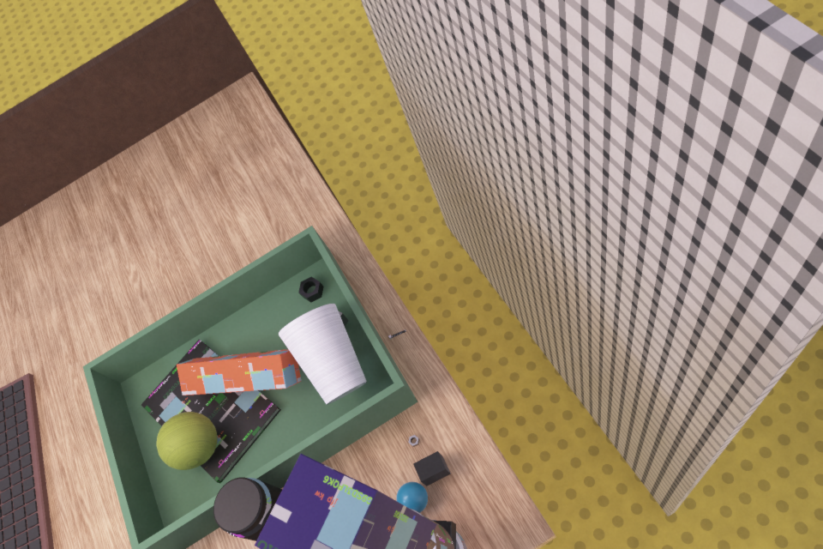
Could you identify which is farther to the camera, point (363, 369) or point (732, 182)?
point (363, 369)

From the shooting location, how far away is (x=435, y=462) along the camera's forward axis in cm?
81.8

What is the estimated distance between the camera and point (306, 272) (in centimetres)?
103.4

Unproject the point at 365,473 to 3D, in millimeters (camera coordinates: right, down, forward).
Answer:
(-61, 266, 867)

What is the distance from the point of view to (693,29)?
448 mm

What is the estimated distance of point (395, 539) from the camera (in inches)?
20.46

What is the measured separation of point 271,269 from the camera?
998mm

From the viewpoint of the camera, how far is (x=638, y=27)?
0.505 metres

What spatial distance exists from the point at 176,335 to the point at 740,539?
1331 mm

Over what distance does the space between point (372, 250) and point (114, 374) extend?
3.866 ft

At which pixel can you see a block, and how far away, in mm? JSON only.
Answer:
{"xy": [431, 468], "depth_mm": 815}

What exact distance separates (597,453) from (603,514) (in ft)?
0.482

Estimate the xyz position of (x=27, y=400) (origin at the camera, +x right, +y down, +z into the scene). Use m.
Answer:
(-0.616, 0.201, 1.040)

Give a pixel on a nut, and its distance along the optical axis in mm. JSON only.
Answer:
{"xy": [315, 292], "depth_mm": 992}

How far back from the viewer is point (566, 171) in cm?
82.9

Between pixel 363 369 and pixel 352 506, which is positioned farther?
pixel 363 369

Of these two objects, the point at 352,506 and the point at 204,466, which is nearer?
the point at 352,506

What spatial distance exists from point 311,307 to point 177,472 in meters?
0.303

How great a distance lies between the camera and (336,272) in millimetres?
933
